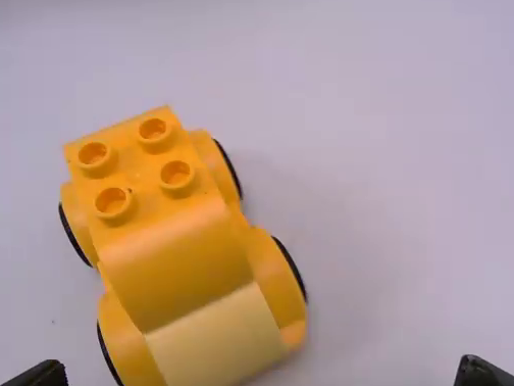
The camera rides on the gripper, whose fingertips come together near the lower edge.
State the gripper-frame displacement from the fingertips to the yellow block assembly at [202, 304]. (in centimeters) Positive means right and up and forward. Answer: [-1.5, 1.2, 1.3]
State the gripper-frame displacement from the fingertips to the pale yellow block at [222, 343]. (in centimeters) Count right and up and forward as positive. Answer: [-1.0, 0.2, 1.0]
